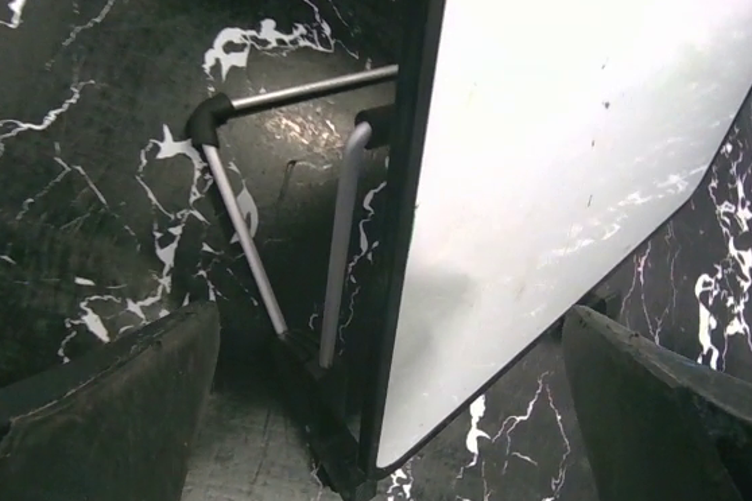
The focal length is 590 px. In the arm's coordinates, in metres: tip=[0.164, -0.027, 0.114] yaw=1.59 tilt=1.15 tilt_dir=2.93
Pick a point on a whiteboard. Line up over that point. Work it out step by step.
Whiteboard: at (615, 19)
Where the gripper would land: (387, 317)
Offset right in the image ≈ 0.047 m
Offset up in the image ≈ 0.077 m
Image right, in the arm's axes = (cos(yaw), sin(yaw)) = (cos(1.59), sin(1.59)) = (-0.019, 1.000)
Image up, in the arm's axes = (-sin(yaw), cos(yaw)) = (-1.000, -0.019)
Move = offset right × image right + offset up × image up = 0.047 × (-0.019, 1.000) + 0.077 × (-1.000, -0.019) = (-0.078, 0.046) m
New position = tip + move = (0.164, -0.027) + (-0.078, 0.046) = (0.086, 0.019) m
Length of the move = √((-0.078)² + 0.046²) = 0.091 m
Lined up before the move (within 0.02 m)? 0.091 ≥ 0.02, so no
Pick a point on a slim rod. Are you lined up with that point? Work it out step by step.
Slim rod: at (210, 148)
Where the gripper would land: (387, 317)
Offset right in the image ≈ -0.033 m
Offset up in the image ≈ 0.076 m
Image right, in the arm's axes = (cos(yaw), sin(yaw)) = (cos(1.59), sin(1.59)) = (-0.019, 1.000)
Image up, in the arm's axes = (-sin(yaw), cos(yaw)) = (-1.000, -0.019)
Move = offset right × image right + offset up × image up = -0.033 × (-0.019, 1.000) + 0.076 × (-1.000, -0.019) = (-0.075, -0.034) m
New position = tip + move = (0.164, -0.027) + (-0.075, -0.034) = (0.089, -0.061) m
Length of the move = √((-0.075)² + (-0.034)²) = 0.082 m
Lined up (within 0.02 m)? 0.082 ≥ 0.02, so no
